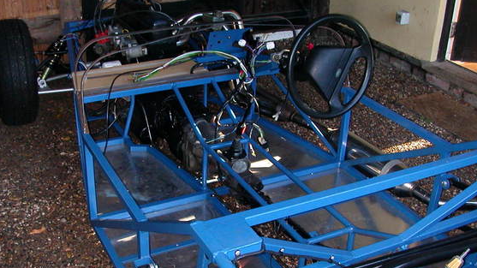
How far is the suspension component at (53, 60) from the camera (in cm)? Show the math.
Edges: (61, 35), (42, 80)
Actual size ≈ 28.0 cm
Apparent size = √((61 - 42)² + (80 - 35)²) = 49 px
Focal length ≈ 590 px
Depth = focal length · actual size / apparent size = 590 · 28.0 / 49 = 337.1 cm
